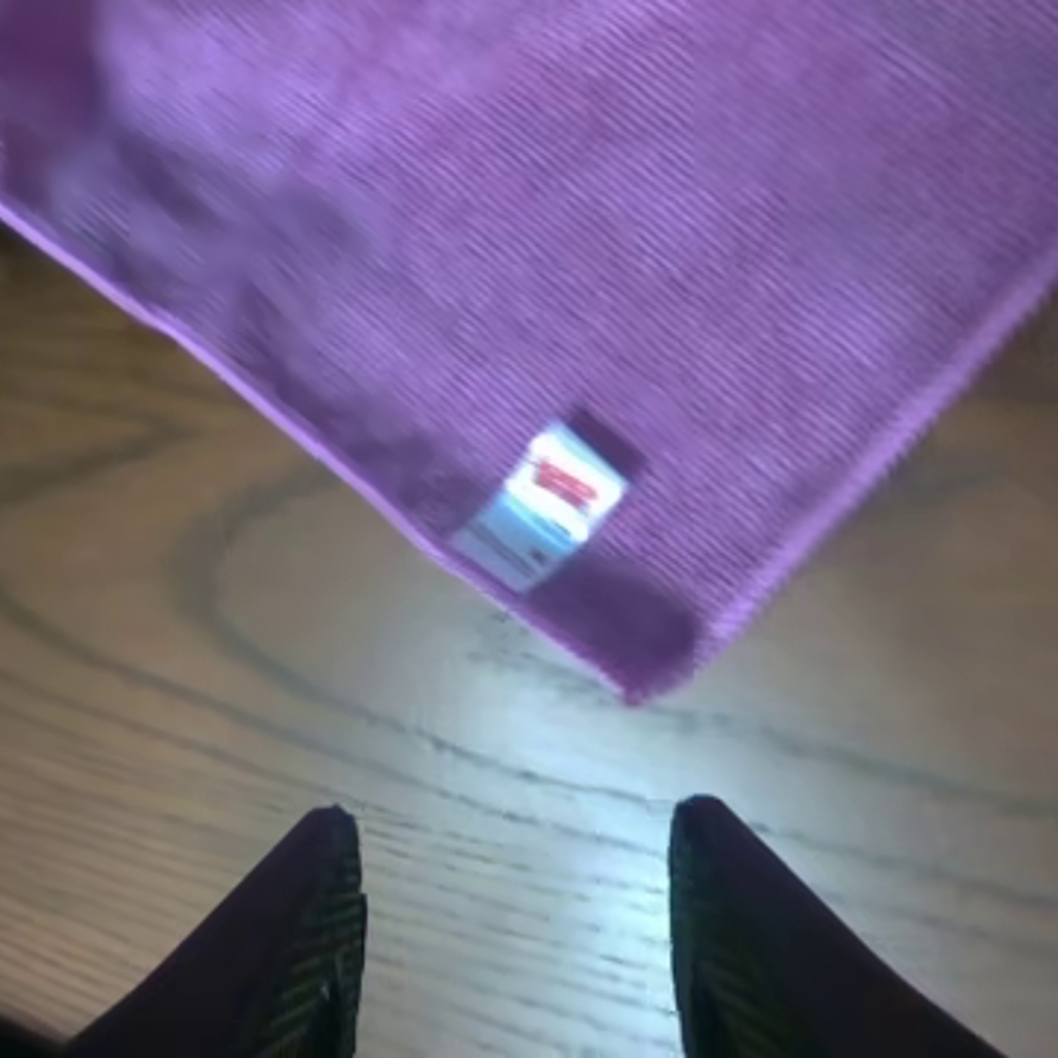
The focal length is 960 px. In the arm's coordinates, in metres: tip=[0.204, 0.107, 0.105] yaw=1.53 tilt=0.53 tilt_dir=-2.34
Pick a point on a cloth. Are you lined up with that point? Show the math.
Cloth: pixel (677, 224)
Spot straight below the gripper: (713, 657)
Offset right in the picture: about -0.010 m
Offset up in the picture: about 0.088 m
Picture right, in the arm's axes = (cos(yaw), sin(yaw)) = (cos(1.53), sin(1.53)) = (0.041, 0.999)
Picture up, in the arm's axes = (-sin(yaw), cos(yaw)) = (-0.999, 0.041)
Move = offset right * picture right + offset up * picture up = -0.010 * (0.041, 0.999) + 0.088 * (-0.999, 0.041) = (-0.088, -0.006) m
Target = tip + move = (0.204, 0.107) + (-0.088, -0.006) = (0.116, 0.101) m
Distance to move = sqrt((-0.088)^2 + (-0.006)^2) = 0.088 m
Lined up (within 0.02 m)? 0.088 >= 0.02, so no
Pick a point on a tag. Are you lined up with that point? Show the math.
Tag: pixel (559, 495)
Spot straight below the gripper: (713, 657)
Offset right in the picture: about -0.034 m
Offset up in the picture: about 0.032 m
Picture right, in the arm's axes = (cos(yaw), sin(yaw)) = (cos(1.53), sin(1.53)) = (0.041, 0.999)
Picture up, in the arm's axes = (-sin(yaw), cos(yaw)) = (-0.999, 0.041)
Move = offset right * picture right + offset up * picture up = -0.034 * (0.041, 0.999) + 0.032 * (-0.999, 0.041) = (-0.033, -0.033) m
Target = tip + move = (0.204, 0.107) + (-0.033, -0.033) = (0.171, 0.074) m
Distance to move = sqrt((-0.033)^2 + (-0.033)^2) = 0.047 m
Lined up (within 0.02 m)? 0.047 >= 0.02, so no
